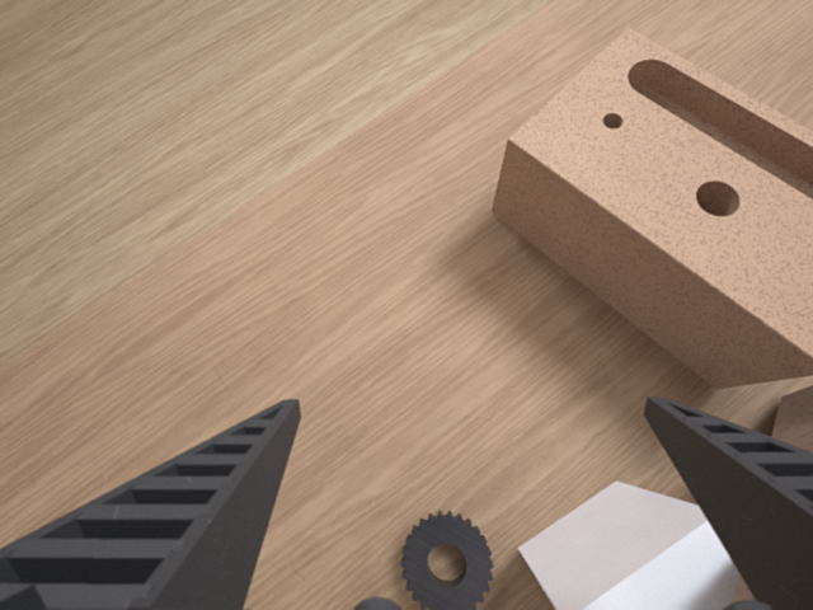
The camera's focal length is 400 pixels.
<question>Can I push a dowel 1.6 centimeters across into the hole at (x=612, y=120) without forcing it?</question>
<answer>No</answer>
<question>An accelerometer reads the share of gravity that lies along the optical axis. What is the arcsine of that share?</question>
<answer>72°</answer>
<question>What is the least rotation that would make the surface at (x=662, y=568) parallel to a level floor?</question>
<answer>0°</answer>
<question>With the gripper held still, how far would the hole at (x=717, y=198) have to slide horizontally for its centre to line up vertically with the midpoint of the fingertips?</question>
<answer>13.6 centimeters</answer>
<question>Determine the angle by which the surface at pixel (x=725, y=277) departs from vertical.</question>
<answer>90°</answer>
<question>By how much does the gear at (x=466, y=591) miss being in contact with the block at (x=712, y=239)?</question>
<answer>13.1 centimeters</answer>
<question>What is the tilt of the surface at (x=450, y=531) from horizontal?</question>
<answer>0°</answer>
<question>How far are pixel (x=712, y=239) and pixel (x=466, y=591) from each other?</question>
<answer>17.9 centimeters</answer>
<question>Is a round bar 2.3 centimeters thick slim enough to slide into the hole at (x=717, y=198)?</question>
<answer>No</answer>
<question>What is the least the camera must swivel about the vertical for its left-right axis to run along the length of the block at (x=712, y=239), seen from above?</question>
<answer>45°</answer>
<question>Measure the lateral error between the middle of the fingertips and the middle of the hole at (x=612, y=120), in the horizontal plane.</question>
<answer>14.4 centimeters</answer>
